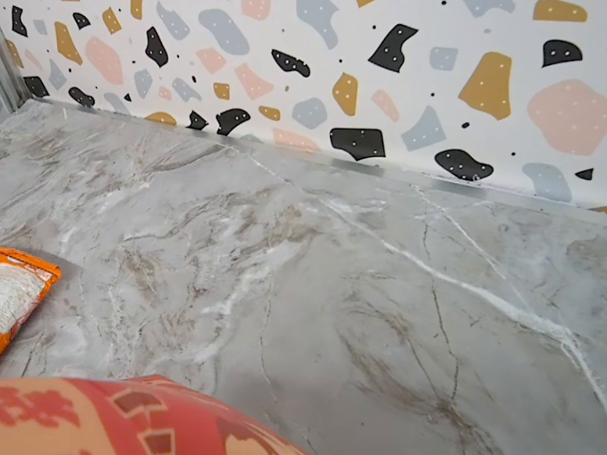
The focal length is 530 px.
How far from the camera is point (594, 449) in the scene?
13.97 inches

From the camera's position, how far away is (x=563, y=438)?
0.360 m

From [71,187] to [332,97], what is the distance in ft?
0.982

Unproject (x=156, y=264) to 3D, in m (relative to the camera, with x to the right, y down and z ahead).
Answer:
(-0.140, 0.033, 0.480)

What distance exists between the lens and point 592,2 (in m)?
0.442

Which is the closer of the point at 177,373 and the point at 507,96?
the point at 177,373

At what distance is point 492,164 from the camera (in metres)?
0.542

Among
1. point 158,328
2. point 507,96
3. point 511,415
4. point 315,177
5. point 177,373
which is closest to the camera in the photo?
point 511,415

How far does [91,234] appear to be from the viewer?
1.685 ft

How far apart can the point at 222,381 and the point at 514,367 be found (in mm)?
200

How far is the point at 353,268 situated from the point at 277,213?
0.317ft

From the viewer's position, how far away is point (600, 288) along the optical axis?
44.1 centimetres

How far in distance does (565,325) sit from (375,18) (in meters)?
0.275

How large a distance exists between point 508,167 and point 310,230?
0.181m

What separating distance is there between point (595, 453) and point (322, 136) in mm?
362

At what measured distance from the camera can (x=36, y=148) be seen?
2.081 feet

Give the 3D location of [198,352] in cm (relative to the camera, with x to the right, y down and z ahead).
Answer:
(-8.5, 9.5, 40.9)

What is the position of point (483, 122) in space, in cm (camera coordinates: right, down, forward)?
(14.6, -8.1, 52.2)

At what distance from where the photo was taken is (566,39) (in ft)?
1.513

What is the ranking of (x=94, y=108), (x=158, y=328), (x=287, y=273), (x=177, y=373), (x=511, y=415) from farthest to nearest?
(x=94, y=108) > (x=287, y=273) > (x=158, y=328) > (x=177, y=373) > (x=511, y=415)

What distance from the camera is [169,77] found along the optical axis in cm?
63.2

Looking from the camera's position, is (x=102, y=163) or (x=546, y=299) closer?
(x=546, y=299)

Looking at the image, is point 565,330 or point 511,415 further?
point 565,330
